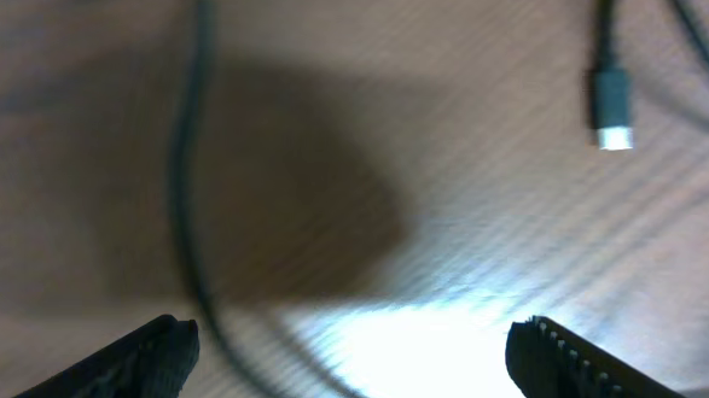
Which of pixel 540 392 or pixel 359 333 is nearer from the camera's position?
pixel 540 392

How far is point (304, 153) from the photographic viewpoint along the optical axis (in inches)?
5.30

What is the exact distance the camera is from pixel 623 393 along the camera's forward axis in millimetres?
64

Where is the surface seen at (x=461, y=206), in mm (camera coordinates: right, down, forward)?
(38, 3, 140)

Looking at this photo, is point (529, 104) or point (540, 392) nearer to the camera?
point (540, 392)

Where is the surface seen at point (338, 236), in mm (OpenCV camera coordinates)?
(-5, 13, 137)

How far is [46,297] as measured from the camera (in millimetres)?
131

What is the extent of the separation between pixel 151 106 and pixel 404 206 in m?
0.092

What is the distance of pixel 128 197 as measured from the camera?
13.1 centimetres

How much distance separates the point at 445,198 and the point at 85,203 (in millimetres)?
122

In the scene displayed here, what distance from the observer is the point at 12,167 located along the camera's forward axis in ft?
0.419

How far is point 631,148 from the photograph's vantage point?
0.143m

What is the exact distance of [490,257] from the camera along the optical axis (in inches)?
5.57

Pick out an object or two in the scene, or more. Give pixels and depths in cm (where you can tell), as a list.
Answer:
- plug (614, 104): 13.7 cm
- black cable (180, 212)

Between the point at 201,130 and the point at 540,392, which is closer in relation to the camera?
the point at 540,392

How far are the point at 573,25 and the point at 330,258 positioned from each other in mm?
120

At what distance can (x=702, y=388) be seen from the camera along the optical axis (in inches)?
5.91

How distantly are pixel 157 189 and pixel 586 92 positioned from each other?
15.5 centimetres
